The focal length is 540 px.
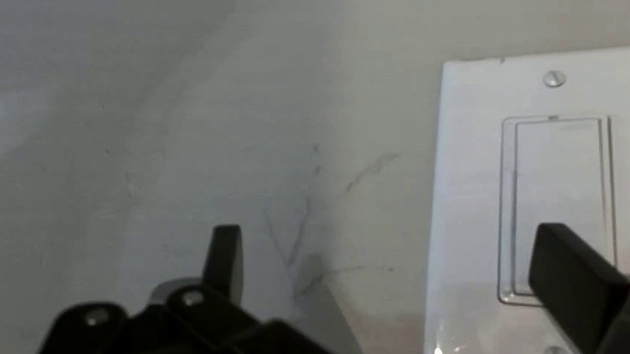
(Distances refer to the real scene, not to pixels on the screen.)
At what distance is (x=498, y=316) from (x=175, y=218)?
0.139 m

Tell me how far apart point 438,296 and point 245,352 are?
0.111 meters

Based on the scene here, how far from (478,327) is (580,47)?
0.109 metres

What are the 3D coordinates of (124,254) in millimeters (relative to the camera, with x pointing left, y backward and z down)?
(87, -241, 35)

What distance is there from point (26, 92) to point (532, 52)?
0.263 metres

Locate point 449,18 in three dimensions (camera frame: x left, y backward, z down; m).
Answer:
(-0.055, -0.226, -0.065)

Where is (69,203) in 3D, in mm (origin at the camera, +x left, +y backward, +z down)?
(122, -263, 13)

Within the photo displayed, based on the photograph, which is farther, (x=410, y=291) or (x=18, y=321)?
(x=18, y=321)

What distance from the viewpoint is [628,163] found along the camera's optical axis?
7.17 inches

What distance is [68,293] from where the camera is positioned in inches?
9.64

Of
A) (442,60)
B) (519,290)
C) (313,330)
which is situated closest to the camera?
(519,290)

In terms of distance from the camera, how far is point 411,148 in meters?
0.212

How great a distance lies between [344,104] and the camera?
9.00 inches

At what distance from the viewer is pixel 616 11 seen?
205 millimetres

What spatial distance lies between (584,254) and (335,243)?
91mm

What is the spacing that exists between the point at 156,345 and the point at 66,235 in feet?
0.566

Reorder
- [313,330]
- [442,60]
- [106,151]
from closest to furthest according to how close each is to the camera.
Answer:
1. [313,330]
2. [442,60]
3. [106,151]

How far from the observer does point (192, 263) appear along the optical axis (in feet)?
0.748

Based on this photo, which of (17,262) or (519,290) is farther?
(17,262)

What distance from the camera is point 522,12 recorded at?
21.6 centimetres

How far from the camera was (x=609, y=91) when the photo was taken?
0.194 metres

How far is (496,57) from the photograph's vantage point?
0.698 feet

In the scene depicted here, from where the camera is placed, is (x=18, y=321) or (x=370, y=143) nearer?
(x=370, y=143)
